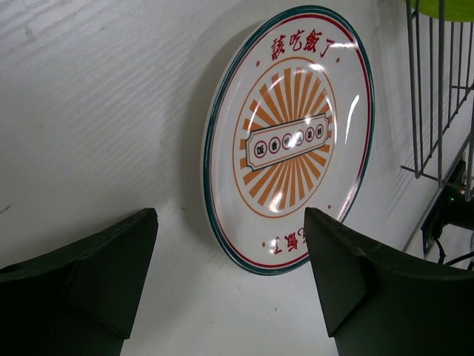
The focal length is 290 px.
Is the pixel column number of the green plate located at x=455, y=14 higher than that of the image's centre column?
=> Yes
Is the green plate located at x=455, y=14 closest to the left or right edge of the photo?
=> Right
